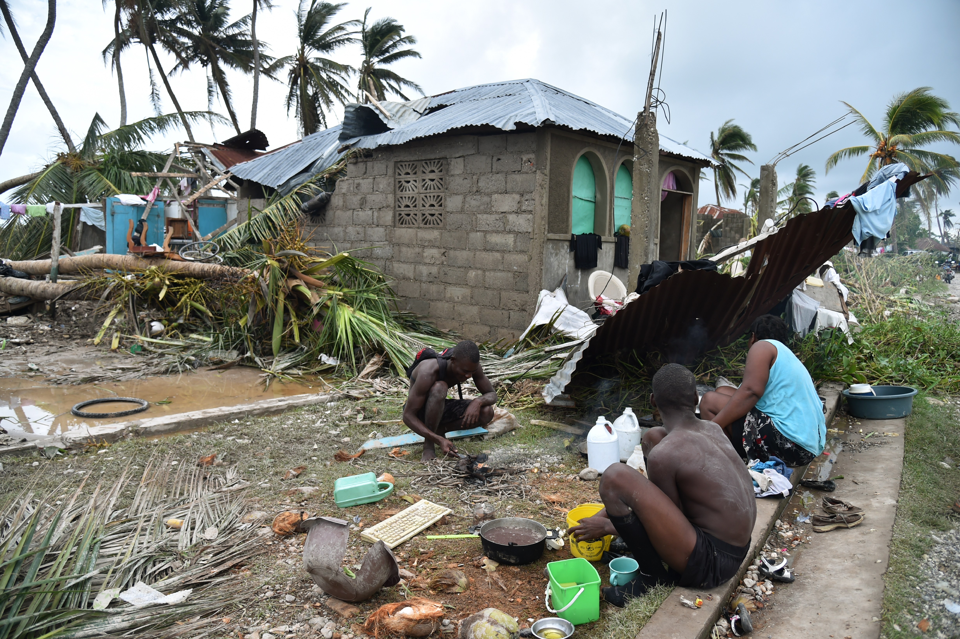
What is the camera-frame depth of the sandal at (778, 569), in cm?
303.5
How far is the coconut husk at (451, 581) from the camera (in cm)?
277.1
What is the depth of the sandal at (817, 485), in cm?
420.3
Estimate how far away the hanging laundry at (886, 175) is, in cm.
448.0
